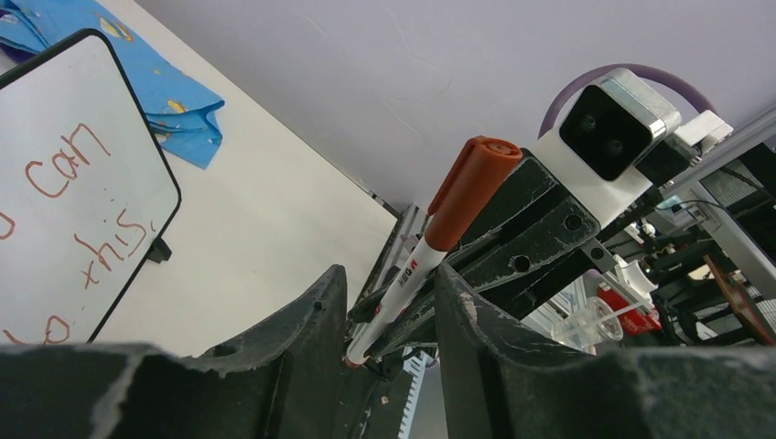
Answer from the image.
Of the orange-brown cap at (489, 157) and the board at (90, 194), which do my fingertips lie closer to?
orange-brown cap
